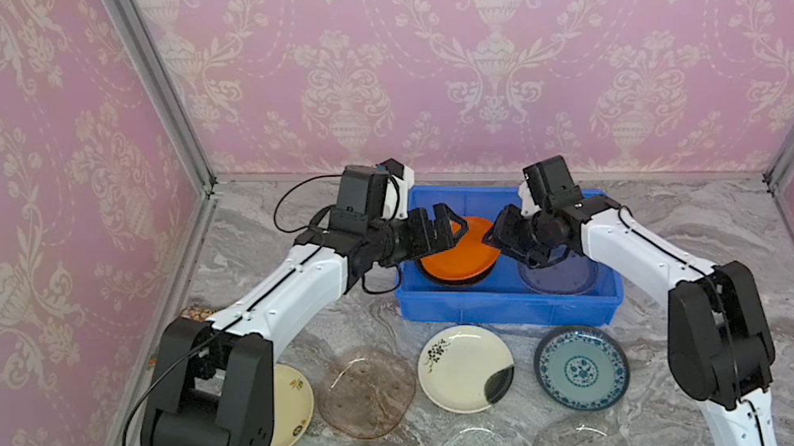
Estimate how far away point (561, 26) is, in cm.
100.9
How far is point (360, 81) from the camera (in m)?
1.094
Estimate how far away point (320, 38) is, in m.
1.028
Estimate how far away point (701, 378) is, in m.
0.612
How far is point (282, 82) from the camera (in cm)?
109.8
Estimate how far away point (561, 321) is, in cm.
100.2
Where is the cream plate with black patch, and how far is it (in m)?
(466, 368), 0.960 m
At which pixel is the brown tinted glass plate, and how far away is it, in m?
(366, 393), 0.943 m
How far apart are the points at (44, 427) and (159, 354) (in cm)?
45.9
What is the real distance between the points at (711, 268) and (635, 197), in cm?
59.3
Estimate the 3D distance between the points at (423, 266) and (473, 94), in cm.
33.6
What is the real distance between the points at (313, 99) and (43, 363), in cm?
60.7
